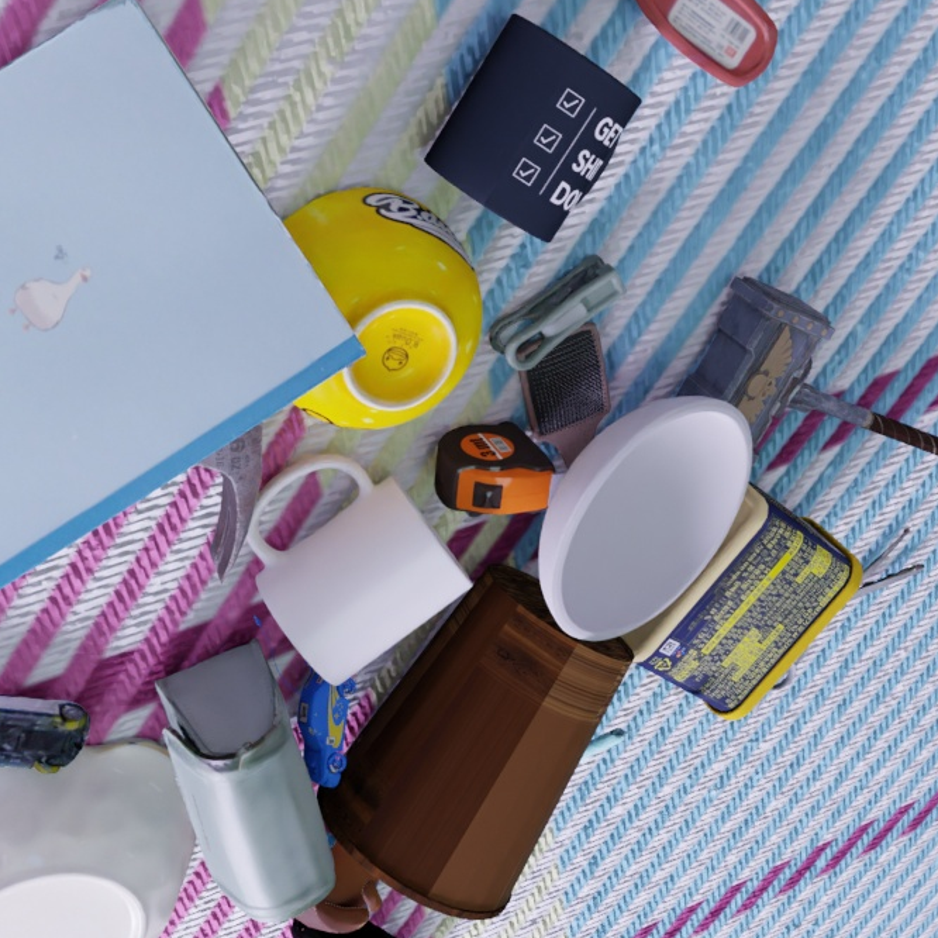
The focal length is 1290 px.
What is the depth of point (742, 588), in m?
0.775
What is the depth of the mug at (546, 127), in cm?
61.3
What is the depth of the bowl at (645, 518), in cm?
70.0
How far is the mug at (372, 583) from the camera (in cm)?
68.7
